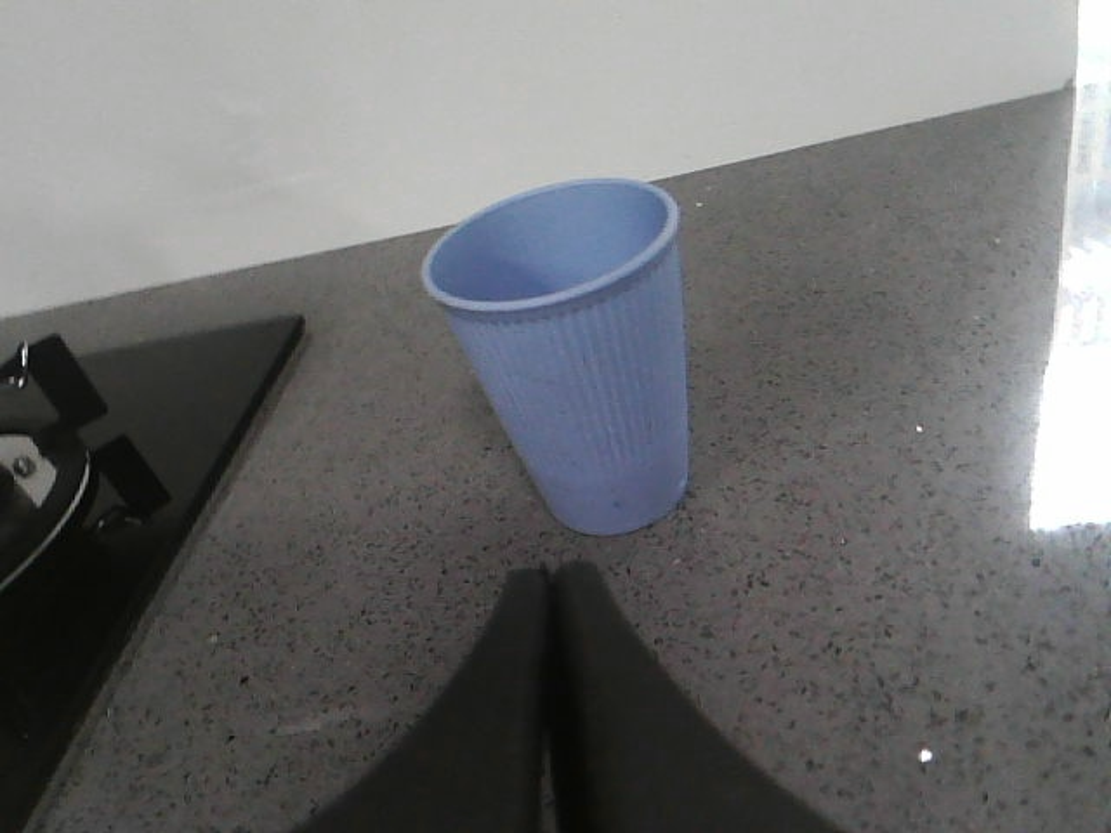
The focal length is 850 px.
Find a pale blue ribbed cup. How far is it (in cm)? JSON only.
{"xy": [608, 426], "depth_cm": 26.6}
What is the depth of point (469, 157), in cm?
54.8
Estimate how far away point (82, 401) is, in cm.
43.6
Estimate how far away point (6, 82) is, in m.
0.526
